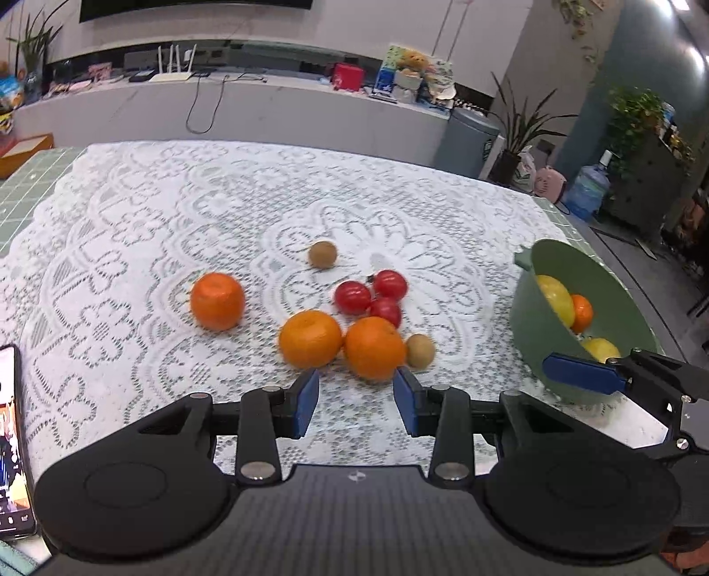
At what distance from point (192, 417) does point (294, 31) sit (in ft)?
5.861

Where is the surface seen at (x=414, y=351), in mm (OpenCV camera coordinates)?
(46, 43, 257)

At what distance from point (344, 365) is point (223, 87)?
146.2cm

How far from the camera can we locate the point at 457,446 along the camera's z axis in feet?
0.231

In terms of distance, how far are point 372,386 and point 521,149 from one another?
2.079 m

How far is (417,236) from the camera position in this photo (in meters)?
0.406

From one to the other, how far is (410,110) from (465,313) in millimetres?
1453

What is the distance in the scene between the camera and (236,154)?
0.452 m

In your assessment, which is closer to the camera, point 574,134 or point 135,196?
point 135,196

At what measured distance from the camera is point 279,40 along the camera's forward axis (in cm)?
125.3

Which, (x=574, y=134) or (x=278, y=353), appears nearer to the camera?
(x=278, y=353)

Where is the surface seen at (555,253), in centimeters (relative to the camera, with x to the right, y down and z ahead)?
(23.3, -5.0, 33.4)

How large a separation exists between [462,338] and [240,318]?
7.88 inches

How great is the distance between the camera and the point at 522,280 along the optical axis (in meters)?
0.287

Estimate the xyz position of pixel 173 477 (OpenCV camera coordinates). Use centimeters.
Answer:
(-3.7, 3.6, 5.2)

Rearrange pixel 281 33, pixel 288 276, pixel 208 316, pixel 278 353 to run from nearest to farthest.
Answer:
pixel 208 316
pixel 278 353
pixel 288 276
pixel 281 33

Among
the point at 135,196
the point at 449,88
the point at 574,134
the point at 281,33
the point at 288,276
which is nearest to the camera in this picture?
the point at 288,276

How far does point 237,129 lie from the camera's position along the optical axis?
1337 millimetres

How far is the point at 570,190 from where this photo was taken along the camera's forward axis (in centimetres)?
203.9

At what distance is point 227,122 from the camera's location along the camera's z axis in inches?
51.18

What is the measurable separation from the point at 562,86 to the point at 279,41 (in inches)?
71.83

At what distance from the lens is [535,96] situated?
1633 millimetres

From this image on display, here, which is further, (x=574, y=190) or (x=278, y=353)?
(x=574, y=190)
